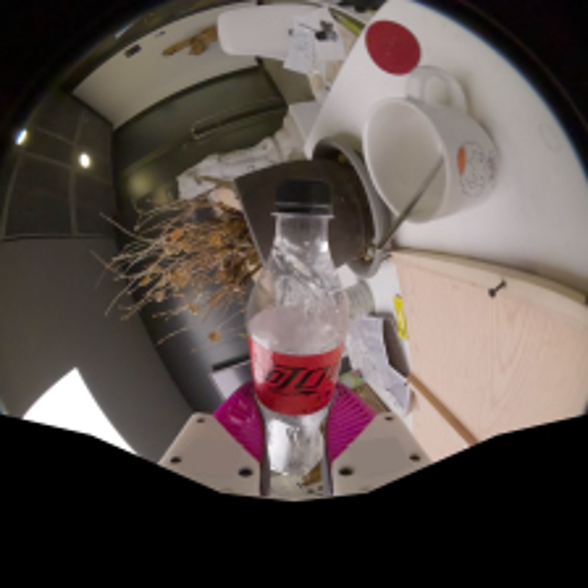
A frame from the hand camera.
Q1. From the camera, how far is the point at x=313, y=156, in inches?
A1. ~14.8 in.

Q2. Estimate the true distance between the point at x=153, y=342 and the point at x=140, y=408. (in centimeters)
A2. ~94.2 cm.

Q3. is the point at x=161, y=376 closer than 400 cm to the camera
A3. Yes.

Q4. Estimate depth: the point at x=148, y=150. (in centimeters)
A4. ~219.3 cm.

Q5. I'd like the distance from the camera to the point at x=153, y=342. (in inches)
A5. ~95.8 in.

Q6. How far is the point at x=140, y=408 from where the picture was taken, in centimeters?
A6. ~169.8 cm.

